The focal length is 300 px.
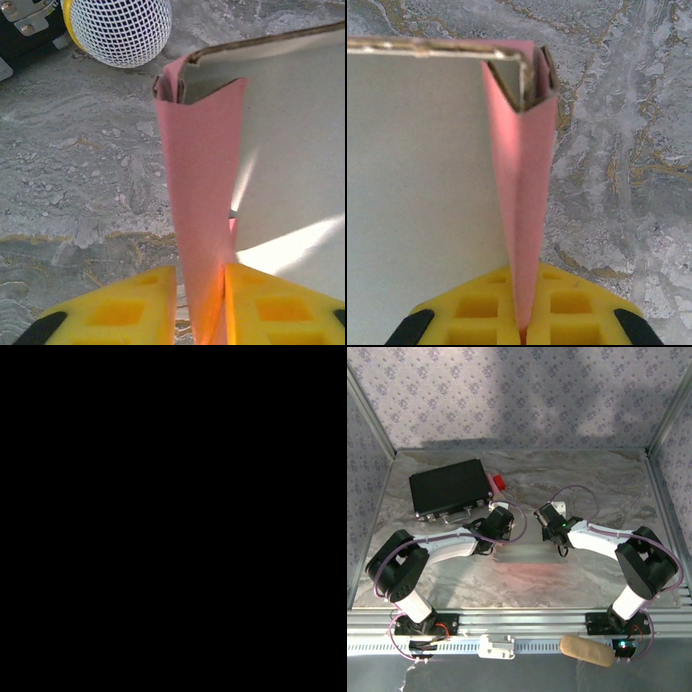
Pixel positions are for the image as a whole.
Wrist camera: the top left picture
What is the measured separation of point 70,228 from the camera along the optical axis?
0.492ft

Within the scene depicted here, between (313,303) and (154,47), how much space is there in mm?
129

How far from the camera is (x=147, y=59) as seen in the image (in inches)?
5.99

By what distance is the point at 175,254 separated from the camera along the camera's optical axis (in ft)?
0.468

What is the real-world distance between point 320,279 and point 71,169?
12.9 cm

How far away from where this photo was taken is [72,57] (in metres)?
0.174

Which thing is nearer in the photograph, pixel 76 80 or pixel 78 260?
pixel 78 260

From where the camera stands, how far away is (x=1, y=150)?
0.535 ft

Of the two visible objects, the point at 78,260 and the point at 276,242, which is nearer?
the point at 276,242

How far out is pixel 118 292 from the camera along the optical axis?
0.241ft

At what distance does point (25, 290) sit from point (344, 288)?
14.4 centimetres

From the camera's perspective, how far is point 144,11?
0.131 m

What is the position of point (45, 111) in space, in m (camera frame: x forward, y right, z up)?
(0.167, -0.068, 0.033)

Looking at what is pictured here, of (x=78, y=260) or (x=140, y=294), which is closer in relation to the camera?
(x=140, y=294)

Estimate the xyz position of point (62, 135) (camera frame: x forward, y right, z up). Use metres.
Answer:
(0.163, -0.058, 0.020)

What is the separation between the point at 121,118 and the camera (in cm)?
16.2
